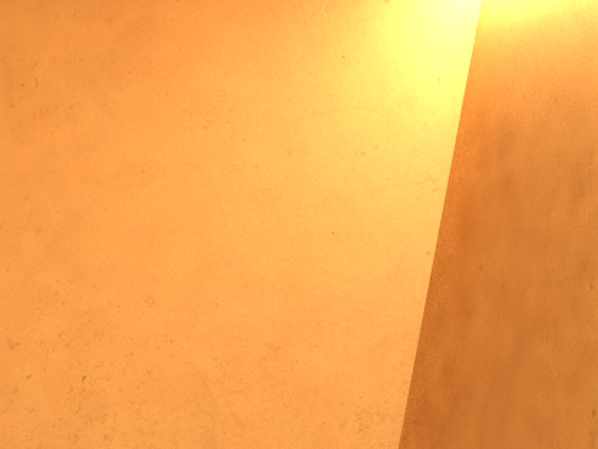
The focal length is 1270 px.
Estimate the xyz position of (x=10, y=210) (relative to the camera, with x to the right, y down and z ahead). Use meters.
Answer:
(-1.15, -0.06, 5.01)

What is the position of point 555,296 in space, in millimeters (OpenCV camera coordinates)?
(862, 245, 4437)

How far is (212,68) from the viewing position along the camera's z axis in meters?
5.21

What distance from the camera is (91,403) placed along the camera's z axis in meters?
5.13

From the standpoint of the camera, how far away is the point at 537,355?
4.49 m

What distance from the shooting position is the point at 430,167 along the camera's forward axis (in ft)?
18.0

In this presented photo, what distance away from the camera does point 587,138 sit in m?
4.43

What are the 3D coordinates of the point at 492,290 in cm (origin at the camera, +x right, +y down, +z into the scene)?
(72, 25, 491)

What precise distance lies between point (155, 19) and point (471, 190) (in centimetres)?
145

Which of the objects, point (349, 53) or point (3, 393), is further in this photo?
point (349, 53)

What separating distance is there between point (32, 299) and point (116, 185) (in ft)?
1.88

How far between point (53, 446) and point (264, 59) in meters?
1.81

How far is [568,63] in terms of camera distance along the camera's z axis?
4.66 metres

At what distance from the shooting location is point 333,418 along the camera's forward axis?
5416 millimetres

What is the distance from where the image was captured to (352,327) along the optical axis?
542 cm

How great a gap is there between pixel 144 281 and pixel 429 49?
1.55 meters

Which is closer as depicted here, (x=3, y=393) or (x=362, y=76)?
(x=3, y=393)

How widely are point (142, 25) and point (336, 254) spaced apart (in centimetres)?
125

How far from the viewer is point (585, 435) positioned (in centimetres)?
409

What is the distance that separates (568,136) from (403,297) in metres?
1.21
